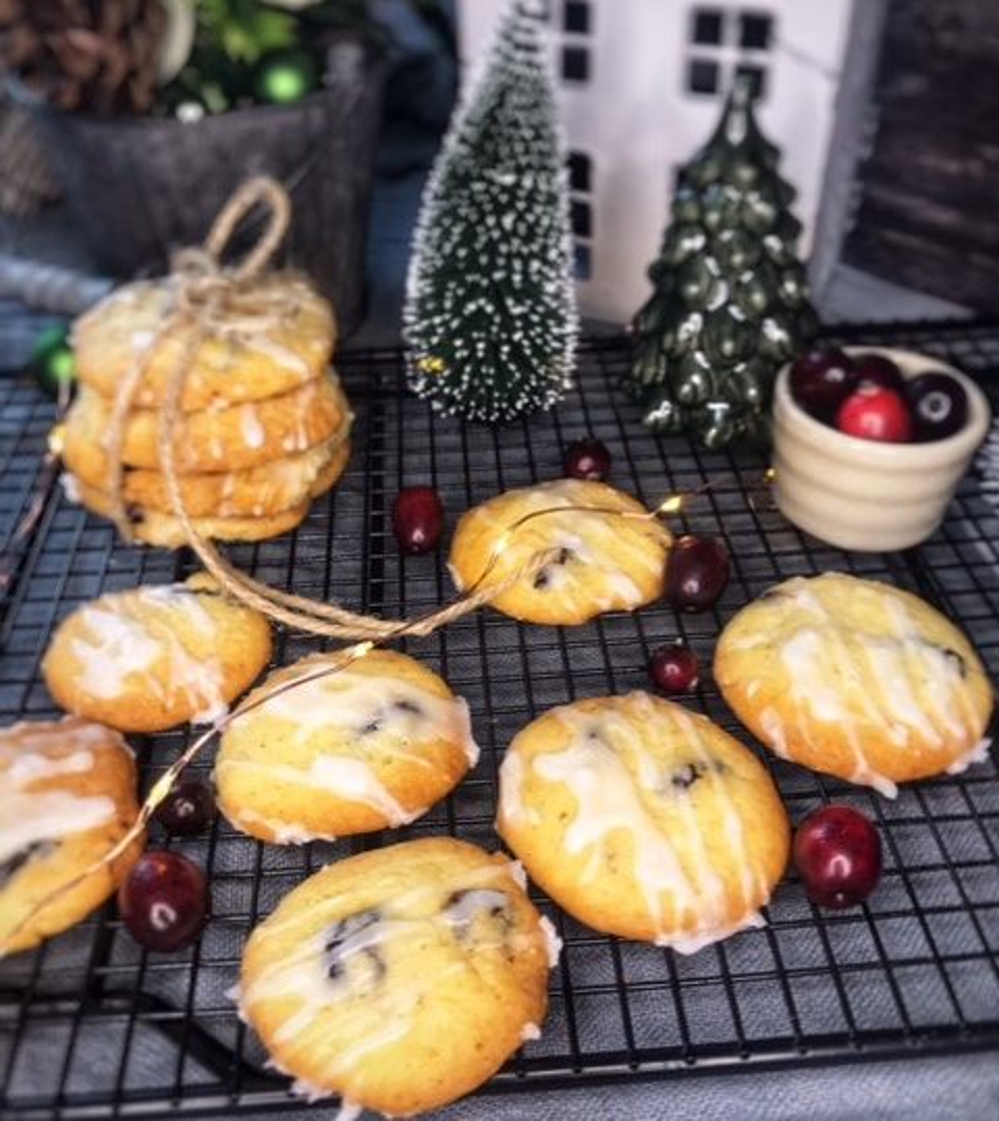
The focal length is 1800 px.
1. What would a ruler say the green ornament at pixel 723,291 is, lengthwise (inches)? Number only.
3.8
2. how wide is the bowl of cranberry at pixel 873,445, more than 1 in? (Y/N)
Y.
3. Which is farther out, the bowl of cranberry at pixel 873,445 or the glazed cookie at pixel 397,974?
bowl of cranberry
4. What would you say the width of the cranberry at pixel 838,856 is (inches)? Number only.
0.7
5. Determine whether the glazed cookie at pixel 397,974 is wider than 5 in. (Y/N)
N.
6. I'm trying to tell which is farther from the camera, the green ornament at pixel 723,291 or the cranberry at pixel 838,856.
green ornament
